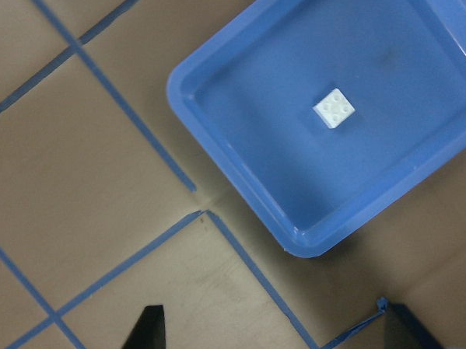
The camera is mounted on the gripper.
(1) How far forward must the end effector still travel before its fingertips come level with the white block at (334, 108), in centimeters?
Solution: 26.6cm.
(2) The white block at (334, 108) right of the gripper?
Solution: Yes
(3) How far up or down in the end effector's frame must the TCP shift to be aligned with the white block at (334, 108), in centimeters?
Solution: Up by 10.9cm.
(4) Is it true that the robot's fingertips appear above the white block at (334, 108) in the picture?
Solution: No.
